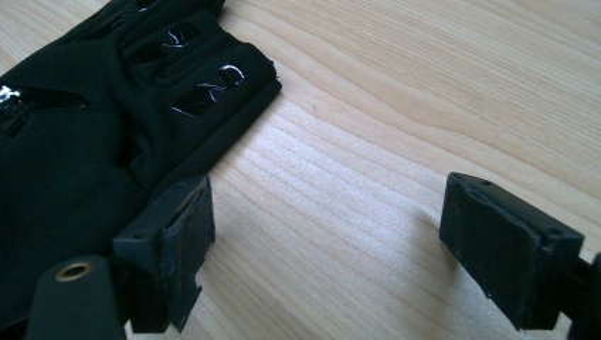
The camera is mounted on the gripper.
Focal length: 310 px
The range from the camera to the surface at x=503, y=91 is 13.5 cm.
The scene depth at the surface at x=61, y=207 is 8.9 cm.
The estimated distance from the surface at x=281, y=116 to the surface at x=61, y=207 is 8.0 cm.
The camera sees the surface at x=20, y=99 at a depth of 10.2 cm.
For the surface at x=468, y=254 versus the surface at x=281, y=116, the deeper object is the surface at x=281, y=116.
Comparing the surface at x=545, y=82 with the surface at x=241, y=288, the nearer to the camera is the surface at x=241, y=288.
